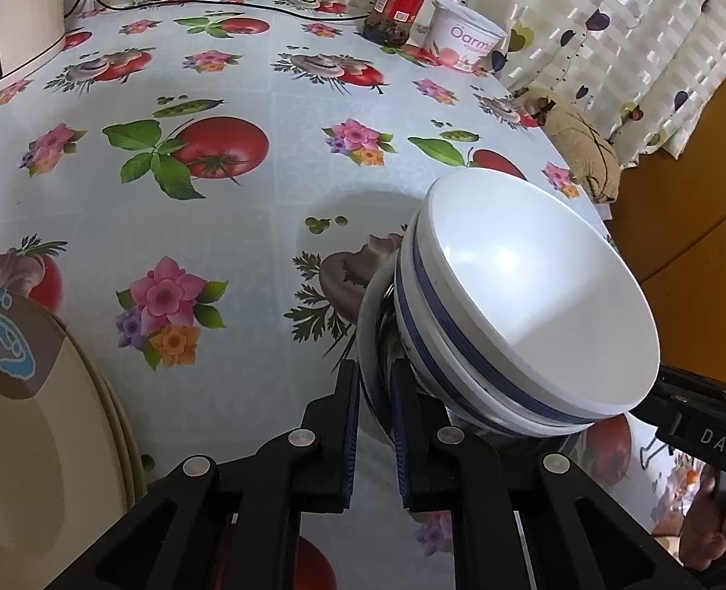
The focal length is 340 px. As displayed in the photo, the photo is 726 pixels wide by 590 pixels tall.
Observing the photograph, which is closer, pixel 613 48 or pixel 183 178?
pixel 183 178

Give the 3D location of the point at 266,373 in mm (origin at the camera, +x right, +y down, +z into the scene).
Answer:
(-44, 36, 149)

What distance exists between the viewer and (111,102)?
188 mm

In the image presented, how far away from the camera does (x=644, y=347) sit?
0.10 m

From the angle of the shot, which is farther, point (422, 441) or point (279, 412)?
point (279, 412)

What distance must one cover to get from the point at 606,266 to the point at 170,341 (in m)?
0.21

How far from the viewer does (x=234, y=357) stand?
0.483 feet

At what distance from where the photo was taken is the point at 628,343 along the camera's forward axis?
11.1 cm

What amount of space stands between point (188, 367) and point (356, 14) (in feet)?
1.82

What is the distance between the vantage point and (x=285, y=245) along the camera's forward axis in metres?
0.18

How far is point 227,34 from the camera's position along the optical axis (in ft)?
0.92

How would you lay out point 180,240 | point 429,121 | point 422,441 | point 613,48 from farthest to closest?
point 613,48, point 429,121, point 180,240, point 422,441

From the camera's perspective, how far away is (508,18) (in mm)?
377

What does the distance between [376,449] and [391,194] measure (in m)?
0.16

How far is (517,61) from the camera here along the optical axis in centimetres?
51.5

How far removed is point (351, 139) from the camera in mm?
241

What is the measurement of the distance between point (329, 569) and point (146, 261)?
0.564 ft

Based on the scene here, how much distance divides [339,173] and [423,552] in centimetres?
22.9

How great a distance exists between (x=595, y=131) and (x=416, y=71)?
517mm

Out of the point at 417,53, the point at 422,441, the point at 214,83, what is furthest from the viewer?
the point at 417,53

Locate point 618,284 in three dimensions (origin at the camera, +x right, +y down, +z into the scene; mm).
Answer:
(117, -4, 126)

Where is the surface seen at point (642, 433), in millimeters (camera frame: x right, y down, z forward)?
(240, 123, 204)
